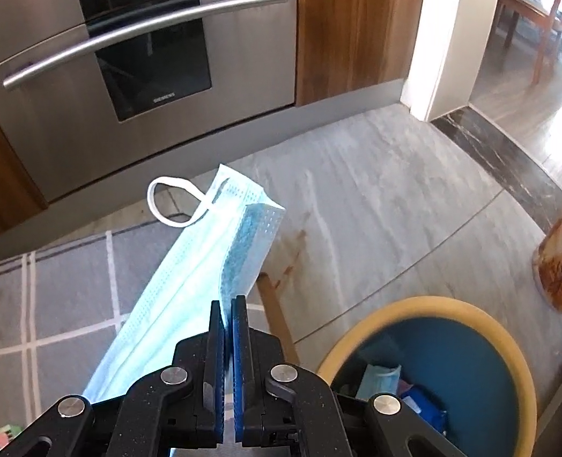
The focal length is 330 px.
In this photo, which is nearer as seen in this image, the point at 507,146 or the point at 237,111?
the point at 237,111

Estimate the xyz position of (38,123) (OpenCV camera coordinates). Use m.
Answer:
(-0.395, -0.178, 0.419)

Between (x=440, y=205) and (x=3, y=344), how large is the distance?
852mm

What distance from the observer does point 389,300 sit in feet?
1.90

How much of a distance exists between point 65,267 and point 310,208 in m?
0.49

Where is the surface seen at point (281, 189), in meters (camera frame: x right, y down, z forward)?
(0.001, -0.086, 0.723)

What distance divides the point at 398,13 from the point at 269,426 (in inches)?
35.81

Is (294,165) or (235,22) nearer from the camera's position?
(235,22)

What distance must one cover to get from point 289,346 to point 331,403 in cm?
47.7

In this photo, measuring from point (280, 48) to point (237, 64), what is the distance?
0.10 m

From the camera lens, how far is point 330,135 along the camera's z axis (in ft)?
2.76

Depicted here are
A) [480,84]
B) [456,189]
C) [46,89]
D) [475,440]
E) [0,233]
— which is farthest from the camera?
[480,84]

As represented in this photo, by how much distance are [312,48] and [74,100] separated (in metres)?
0.49

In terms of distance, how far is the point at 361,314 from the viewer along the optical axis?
560mm

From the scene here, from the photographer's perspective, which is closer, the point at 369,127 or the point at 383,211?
the point at 383,211

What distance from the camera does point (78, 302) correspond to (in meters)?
0.31

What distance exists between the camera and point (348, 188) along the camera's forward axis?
733 mm

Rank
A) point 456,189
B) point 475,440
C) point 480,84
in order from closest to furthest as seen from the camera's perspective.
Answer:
point 475,440
point 456,189
point 480,84

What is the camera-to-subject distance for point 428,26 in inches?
28.26

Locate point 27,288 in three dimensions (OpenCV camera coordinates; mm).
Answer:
(-306, 75, 312)

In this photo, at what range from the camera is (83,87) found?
43.1 cm

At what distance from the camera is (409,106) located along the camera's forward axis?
3.076 feet

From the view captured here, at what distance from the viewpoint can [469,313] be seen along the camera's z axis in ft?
0.95
